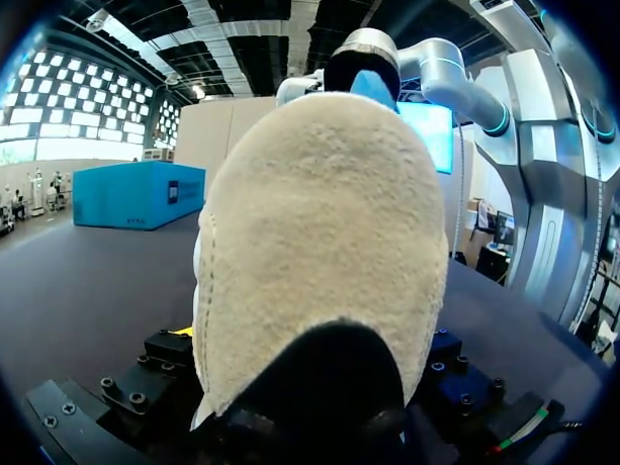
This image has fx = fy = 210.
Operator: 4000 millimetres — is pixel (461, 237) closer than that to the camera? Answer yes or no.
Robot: Yes.
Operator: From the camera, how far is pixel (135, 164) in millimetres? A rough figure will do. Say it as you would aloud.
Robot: Three hundred five millimetres.
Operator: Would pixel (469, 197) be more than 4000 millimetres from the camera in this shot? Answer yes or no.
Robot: No.
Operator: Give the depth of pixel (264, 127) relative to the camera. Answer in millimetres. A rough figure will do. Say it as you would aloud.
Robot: Fifty millimetres.
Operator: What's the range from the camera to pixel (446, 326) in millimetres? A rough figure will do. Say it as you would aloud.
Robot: One hundred fifty-eight millimetres.
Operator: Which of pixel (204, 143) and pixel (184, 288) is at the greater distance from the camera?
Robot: Pixel (204, 143).
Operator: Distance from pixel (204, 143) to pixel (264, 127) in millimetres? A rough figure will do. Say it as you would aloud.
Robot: Two thousand six hundred ninety millimetres.
